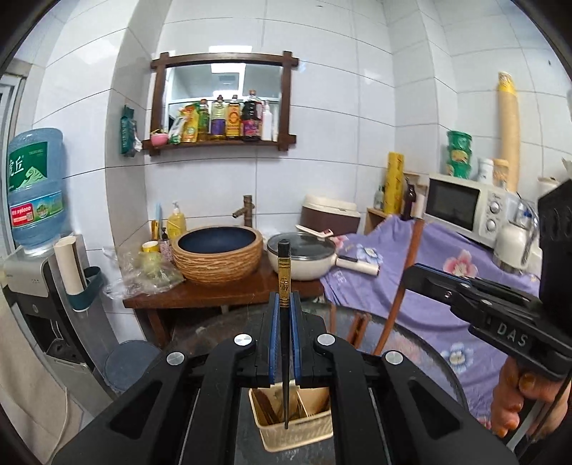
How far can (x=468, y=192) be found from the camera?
68.3 centimetres

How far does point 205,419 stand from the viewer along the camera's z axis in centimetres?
4.0

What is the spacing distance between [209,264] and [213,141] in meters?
0.566

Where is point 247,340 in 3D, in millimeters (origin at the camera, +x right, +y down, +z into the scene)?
(-15, 39, 78)

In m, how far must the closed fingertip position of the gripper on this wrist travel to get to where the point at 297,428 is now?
0.243

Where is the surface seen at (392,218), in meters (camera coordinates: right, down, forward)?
(0.574, -0.122, 1.083)

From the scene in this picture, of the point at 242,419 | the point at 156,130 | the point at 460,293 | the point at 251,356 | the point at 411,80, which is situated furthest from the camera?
the point at 411,80

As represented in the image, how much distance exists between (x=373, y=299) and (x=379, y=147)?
95.0 cm

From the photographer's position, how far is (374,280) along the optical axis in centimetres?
80.1

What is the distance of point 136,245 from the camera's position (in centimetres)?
83.1

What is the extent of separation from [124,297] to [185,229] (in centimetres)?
48.4

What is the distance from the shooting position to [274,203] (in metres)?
1.159

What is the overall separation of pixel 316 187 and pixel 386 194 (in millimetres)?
418

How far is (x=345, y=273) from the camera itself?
2.793 feet

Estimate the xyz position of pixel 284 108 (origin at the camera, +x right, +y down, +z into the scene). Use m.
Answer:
(-0.006, -0.671, 0.969)

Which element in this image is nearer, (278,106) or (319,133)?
(278,106)

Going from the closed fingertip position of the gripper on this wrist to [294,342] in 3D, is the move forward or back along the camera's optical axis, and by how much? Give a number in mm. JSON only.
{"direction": "back", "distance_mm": 50}

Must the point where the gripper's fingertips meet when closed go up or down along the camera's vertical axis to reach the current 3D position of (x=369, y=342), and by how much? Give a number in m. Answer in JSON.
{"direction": "down", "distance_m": 0.251}

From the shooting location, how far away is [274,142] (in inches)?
38.21

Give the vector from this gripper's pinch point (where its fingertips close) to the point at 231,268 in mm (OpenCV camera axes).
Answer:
(-193, 62, 623)

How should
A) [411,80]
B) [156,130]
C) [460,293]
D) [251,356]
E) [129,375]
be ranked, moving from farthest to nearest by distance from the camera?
[411,80] → [156,130] → [129,375] → [460,293] → [251,356]

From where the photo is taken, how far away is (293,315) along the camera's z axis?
0.098 meters

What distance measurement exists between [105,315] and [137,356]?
0.789 ft

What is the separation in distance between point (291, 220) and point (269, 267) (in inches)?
13.98

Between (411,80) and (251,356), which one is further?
(411,80)

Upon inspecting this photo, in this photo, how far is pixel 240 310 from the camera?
0.679 meters

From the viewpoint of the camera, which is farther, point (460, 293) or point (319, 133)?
point (319, 133)
